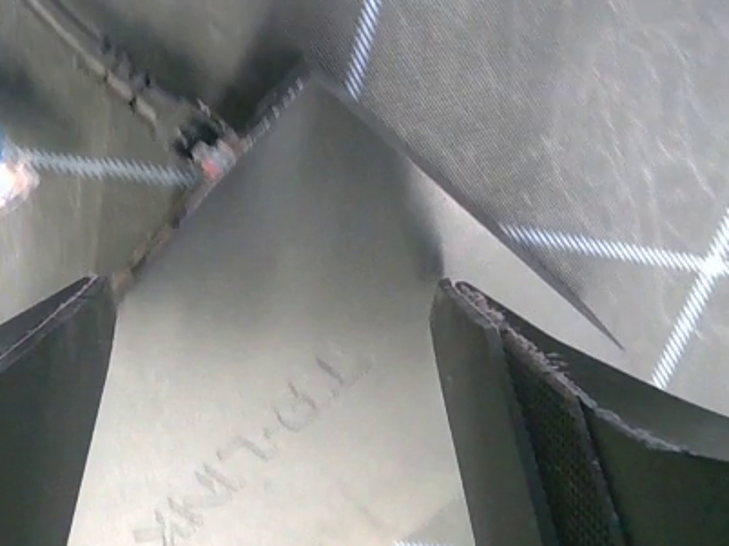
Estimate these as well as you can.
closer to viewer the spot at (354, 269) vs the spot at (419, 481) ... The spot at (354, 269).
closer to viewer the spot at (494, 151) vs the spot at (116, 46) ... The spot at (116, 46).
the spot at (376, 430) camera depth ... 6.9 inches.
depth at the spot at (22, 280) ... 6.7 inches.
